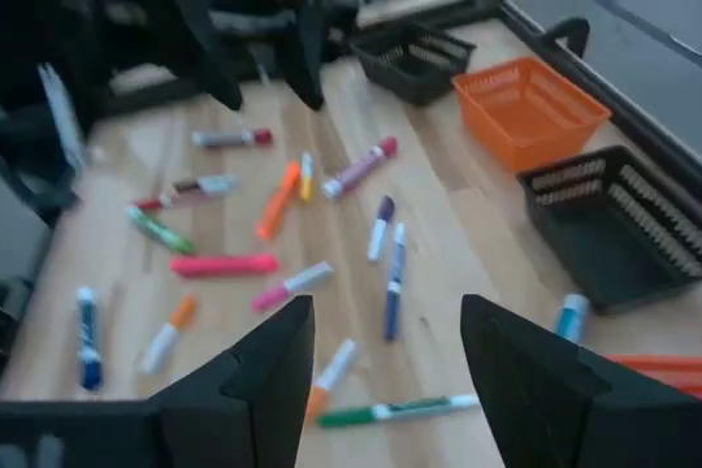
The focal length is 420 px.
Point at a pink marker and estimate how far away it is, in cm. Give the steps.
Location: (194, 267)
Edge pixels: (170, 267), (277, 264)
Span in pixels = sqrt((277 - 170)^2 + (267 - 264)^2) = 107 px
Actual span: about 11.9 cm
Depth = focal length * actual span / span in pixels = 420 * 11.9 / 107 = 46.7 cm
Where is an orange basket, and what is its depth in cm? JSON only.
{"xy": [532, 116], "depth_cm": 54.6}
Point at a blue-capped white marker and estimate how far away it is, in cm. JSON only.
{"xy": [90, 356], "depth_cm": 41.1}
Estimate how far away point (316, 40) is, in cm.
29.6
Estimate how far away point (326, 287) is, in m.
0.431
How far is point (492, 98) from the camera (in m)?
0.556
